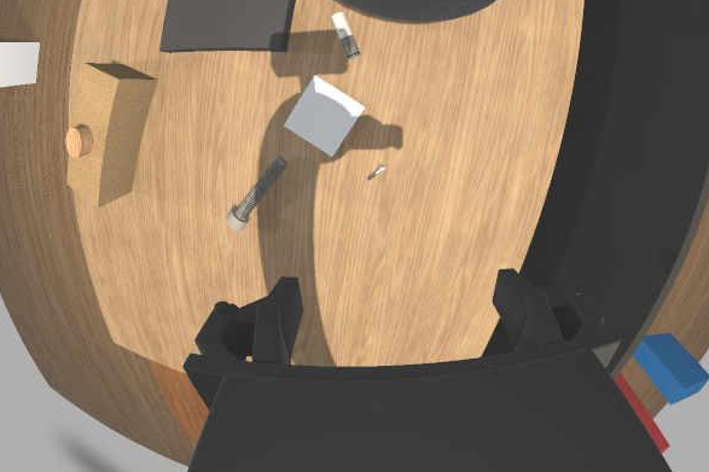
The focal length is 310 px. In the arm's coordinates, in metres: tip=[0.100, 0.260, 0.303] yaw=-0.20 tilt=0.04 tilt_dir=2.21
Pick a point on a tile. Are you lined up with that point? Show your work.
Tile: pixel (324, 116)
Spot straight below the gripper: (386, 163)
Error right in the image ≈ -0.065 m
Error up in the image ≈ 0.054 m
Image right, in the arm's axes = (cos(yaw), sin(yaw)) = (cos(-0.20), sin(-0.20)) = (0.980, -0.199)
Image up, in the arm's axes = (-sin(yaw), cos(yaw)) = (0.199, 0.980)
Move = error right × image right + error up × image up = -0.065 × (0.980, -0.199) + 0.054 × (0.199, 0.980) = (-0.053, 0.066) m
Target = tip + move = (0.100, 0.260) + (-0.053, 0.066) = (0.047, 0.326) m
Length of the move = √((-0.053)² + 0.066²) = 0.085 m
Lined up (within 0.02 m)? 0.085 ≥ 0.02, so no
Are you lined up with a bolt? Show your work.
Bolt: pixel (265, 182)
Spot straight below the gripper: (386, 163)
Error right in the image ≈ -0.134 m
Error up in the image ≈ -0.014 m
Image right, in the arm's axes = (cos(yaw), sin(yaw)) = (cos(-0.20), sin(-0.20)) = (0.980, -0.199)
Image up, in the arm's axes = (-sin(yaw), cos(yaw)) = (0.199, 0.980)
Move = error right × image right + error up × image up = -0.134 × (0.980, -0.199) + (-0.014) × (0.199, 0.980) = (-0.134, 0.013) m
Target = tip + move = (0.100, 0.260) + (-0.134, 0.013) = (-0.034, 0.273) m
Length of the move = √((-0.134)² + 0.013²) = 0.135 m
Lined up (within 0.02 m)? 0.135 ≥ 0.02, so no
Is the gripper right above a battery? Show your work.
Battery: pixel (346, 35)
Spot straight below the gripper: (386, 163)
Error right in the image ≈ -0.039 m
Error up in the image ≈ 0.138 m
Image right, in the arm's axes = (cos(yaw), sin(yaw)) = (cos(-0.20), sin(-0.20)) = (0.980, -0.199)
Image up, in the arm's axes = (-sin(yaw), cos(yaw)) = (0.199, 0.980)
Move = error right × image right + error up × image up = -0.039 × (0.980, -0.199) + 0.138 × (0.199, 0.980) = (-0.011, 0.143) m
Target = tip + move = (0.100, 0.260) + (-0.011, 0.143) = (0.089, 0.403) m
Length of the move = √((-0.011)² + 0.143²) = 0.143 m
Lined up (within 0.02 m)? 0.143 ≥ 0.02, so no
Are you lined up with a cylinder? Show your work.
Cylinder: pixel (79, 141)
Spot straight below the gripper: (386, 163)
Error right in the image ≈ -0.347 m
Error up in the image ≈ 0.065 m
Image right, in the arm's axes = (cos(yaw), sin(yaw)) = (cos(-0.20), sin(-0.20)) = (0.980, -0.199)
Image up, in the arm's axes = (-sin(yaw), cos(yaw)) = (0.199, 0.980)
Move = error right × image right + error up × image up = -0.347 × (0.980, -0.199) + 0.065 × (0.199, 0.980) = (-0.327, 0.133) m
Target = tip + move = (0.100, 0.260) + (-0.327, 0.133) = (-0.227, 0.393) m
Length of the move = √((-0.327)² + 0.133²) = 0.353 m
Lined up (within 0.02 m)? 0.353 ≥ 0.02, so no
